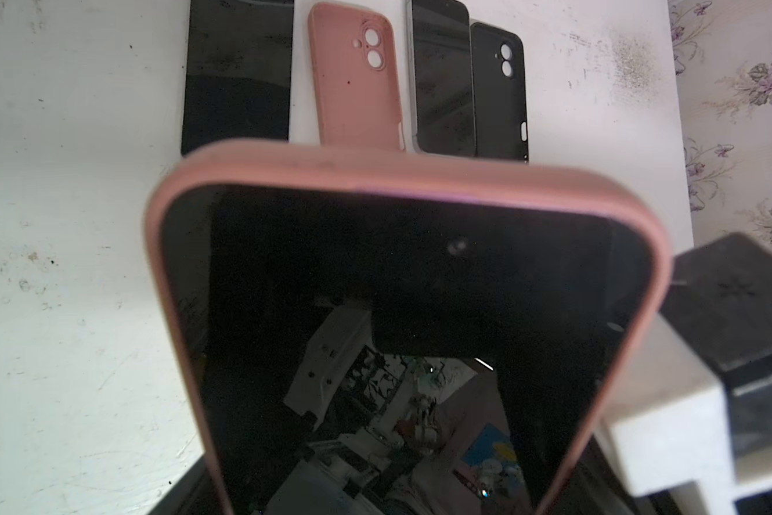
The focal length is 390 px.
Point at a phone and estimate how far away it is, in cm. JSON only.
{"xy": [240, 7], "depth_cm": 27.8}
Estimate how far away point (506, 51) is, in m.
0.428
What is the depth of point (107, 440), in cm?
22.6
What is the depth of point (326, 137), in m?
0.311
